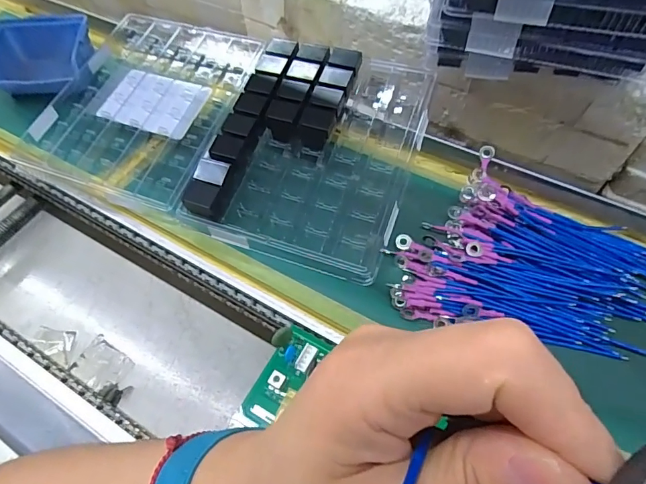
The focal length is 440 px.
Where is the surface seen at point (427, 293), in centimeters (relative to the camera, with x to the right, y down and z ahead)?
(7.7, 3.8, 32.5)

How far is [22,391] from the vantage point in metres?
0.306

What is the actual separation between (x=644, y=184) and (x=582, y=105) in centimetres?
12.3

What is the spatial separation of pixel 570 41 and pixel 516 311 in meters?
0.201

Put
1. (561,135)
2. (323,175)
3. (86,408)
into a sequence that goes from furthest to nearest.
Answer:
(561,135)
(323,175)
(86,408)

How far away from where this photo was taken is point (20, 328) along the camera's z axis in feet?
1.491

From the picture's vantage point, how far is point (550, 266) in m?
0.340

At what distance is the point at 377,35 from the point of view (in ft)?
1.494

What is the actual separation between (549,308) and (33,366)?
0.385 m

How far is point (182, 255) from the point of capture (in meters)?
0.372

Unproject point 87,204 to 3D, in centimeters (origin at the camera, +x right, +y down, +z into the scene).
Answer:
(-22.6, -3.6, 41.2)

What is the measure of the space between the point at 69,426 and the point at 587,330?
369mm

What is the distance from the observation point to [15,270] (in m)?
0.509

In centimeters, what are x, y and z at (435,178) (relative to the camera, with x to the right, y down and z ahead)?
(10.4, -5.9, 40.7)

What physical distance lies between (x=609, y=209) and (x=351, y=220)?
7.99 inches

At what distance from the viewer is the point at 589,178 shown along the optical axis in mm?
465

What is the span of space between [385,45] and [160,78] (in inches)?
9.37

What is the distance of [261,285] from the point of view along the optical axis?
0.349 metres

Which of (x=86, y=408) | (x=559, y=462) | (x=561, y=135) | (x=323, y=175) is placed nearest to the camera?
(x=559, y=462)

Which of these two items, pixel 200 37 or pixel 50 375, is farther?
pixel 200 37

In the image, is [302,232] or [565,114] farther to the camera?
[565,114]

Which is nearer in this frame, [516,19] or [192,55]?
[516,19]

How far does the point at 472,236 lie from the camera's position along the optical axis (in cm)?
35.7
